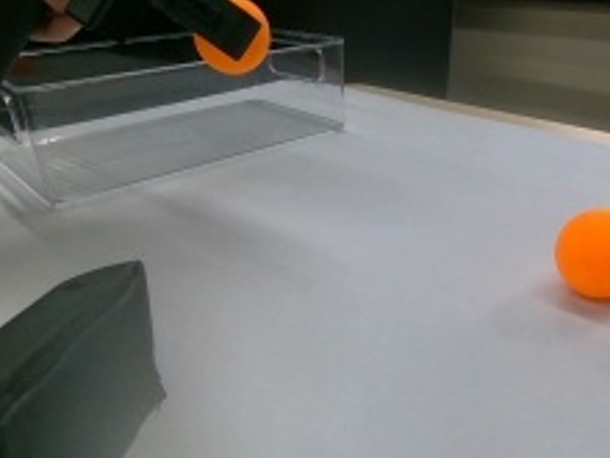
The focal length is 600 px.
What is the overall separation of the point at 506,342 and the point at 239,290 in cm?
12.8

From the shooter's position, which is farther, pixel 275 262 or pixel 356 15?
pixel 356 15

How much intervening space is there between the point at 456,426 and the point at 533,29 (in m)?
1.658

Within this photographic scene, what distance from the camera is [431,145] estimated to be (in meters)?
0.480

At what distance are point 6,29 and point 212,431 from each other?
0.232 meters

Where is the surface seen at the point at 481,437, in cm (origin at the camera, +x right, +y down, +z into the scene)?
(5.9, 6.9, 19.3)

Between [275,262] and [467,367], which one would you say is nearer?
[467,367]

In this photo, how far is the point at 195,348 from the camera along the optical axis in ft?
0.841

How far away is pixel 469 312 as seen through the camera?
0.854 feet

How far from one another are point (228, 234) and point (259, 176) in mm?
94

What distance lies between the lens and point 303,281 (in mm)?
297

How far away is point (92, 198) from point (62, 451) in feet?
1.237

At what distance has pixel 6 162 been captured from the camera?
0.474 m

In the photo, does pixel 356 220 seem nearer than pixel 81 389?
No

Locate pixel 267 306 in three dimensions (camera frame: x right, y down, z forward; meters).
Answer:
(-0.016, 0.036, 0.281)

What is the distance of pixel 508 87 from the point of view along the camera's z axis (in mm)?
1742

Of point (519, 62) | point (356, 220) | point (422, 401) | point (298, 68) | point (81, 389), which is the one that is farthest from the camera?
point (519, 62)

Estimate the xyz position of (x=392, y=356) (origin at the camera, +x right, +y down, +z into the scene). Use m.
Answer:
(0.035, 0.051, 0.237)

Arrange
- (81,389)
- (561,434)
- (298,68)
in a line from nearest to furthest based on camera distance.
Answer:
1. (81,389)
2. (561,434)
3. (298,68)

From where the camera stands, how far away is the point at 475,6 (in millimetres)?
1742

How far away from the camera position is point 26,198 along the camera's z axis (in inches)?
17.16

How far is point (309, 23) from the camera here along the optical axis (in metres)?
1.059

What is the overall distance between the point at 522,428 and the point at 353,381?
64mm
